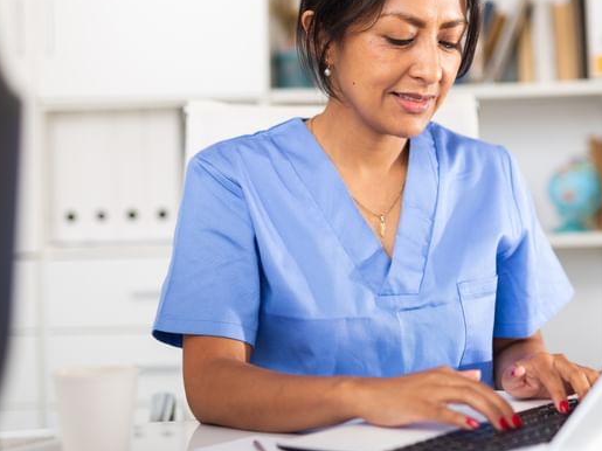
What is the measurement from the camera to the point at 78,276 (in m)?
2.69

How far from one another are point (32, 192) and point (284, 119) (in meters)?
1.29

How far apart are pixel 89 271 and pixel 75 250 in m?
0.06

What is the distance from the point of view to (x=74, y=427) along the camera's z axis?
85 cm

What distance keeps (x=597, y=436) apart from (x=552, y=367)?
0.36 metres

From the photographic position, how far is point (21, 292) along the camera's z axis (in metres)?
0.46

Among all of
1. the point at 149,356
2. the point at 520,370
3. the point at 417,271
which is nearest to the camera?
the point at 520,370

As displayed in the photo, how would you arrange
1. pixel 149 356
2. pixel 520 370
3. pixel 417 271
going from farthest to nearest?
pixel 149 356, pixel 417 271, pixel 520 370

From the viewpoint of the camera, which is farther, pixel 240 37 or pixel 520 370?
pixel 240 37

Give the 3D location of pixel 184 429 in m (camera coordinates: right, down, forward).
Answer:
(-0.12, 0.21, 1.12)

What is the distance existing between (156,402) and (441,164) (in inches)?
19.6

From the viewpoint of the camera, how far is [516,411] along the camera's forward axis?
41.2 inches

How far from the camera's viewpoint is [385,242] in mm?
1399

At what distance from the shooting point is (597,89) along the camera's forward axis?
8.70ft

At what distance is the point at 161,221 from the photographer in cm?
276

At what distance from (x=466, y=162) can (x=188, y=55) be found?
1321 mm

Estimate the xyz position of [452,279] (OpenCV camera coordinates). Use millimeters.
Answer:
(193, 69, 1387)

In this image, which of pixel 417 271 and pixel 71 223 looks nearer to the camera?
pixel 417 271

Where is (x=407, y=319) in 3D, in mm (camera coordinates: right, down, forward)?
(132, 117, 1354)

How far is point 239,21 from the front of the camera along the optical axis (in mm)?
2684

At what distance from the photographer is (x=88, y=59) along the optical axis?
2.71 meters

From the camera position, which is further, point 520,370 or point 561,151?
point 561,151

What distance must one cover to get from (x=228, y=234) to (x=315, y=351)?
179 millimetres
